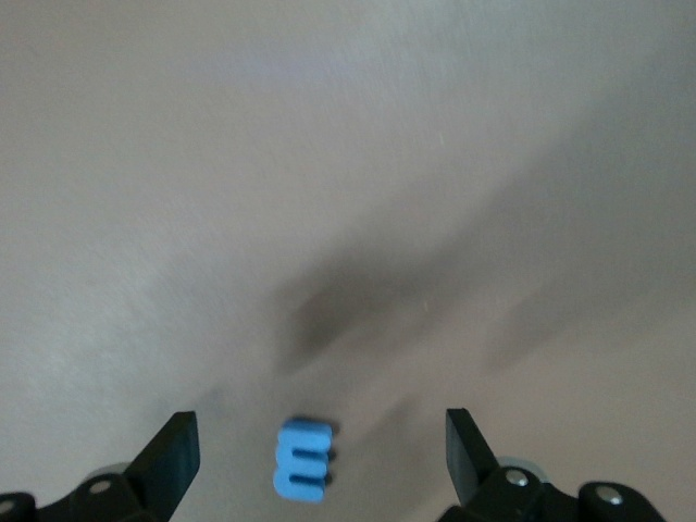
The camera sees point <237, 363> at a depth of 18.9cm.
The letter @ <302, 461> and point <13, 313> are 14.6cm apart.
The range from the camera to the letter @ <302, 461> is 18.9cm.
From the look of it, point <415, 110> is 16.6cm from the camera.
